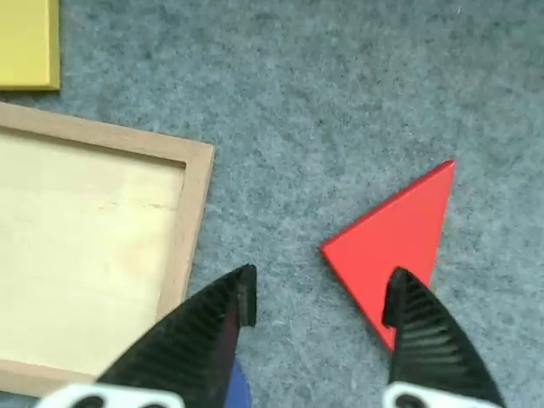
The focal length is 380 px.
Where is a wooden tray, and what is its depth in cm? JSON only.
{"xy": [103, 200], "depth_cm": 16.8}
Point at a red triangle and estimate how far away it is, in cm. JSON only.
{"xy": [397, 234], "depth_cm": 16.4}
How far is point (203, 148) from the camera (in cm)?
16.2
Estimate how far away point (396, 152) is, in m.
0.172
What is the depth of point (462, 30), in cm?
17.0
